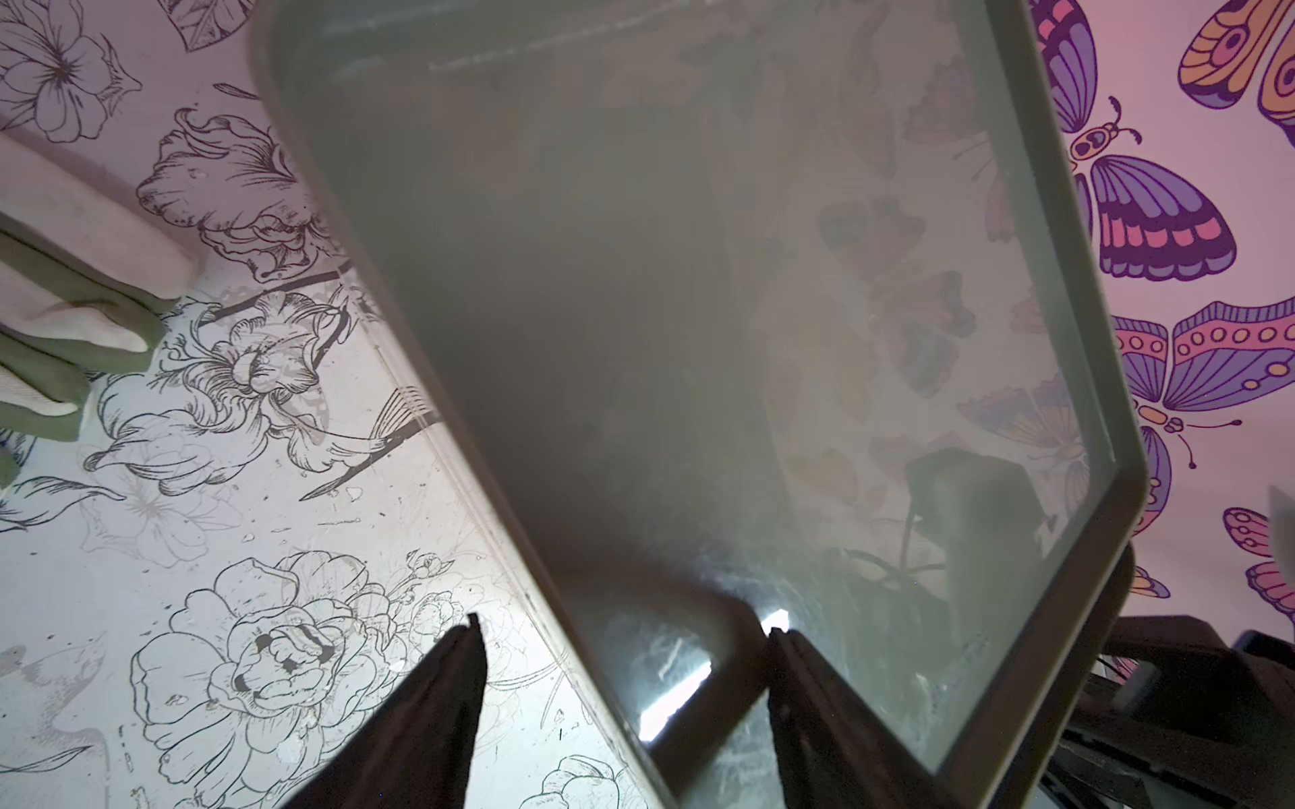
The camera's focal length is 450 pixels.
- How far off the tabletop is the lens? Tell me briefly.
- It's 11.0 inches up.
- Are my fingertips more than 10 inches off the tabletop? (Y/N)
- N
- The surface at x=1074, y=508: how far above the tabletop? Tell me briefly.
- It's 8.0 inches up.
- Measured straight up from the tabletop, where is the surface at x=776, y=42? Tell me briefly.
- It's 8.0 inches up.
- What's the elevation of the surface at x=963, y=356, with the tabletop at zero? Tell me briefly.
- Its height is 8.0 inches.
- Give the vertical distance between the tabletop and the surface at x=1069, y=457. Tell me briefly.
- Its height is 8.0 inches.
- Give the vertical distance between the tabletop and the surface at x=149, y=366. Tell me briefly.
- Its height is 0.0 inches.
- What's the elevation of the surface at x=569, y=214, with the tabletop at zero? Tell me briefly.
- Its height is 8.0 inches.
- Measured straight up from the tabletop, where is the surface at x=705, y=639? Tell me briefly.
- It's 7.9 inches up.
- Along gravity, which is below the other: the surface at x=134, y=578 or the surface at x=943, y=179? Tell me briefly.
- It's the surface at x=134, y=578.
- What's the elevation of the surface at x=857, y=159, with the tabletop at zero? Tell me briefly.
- It's 8.1 inches up.
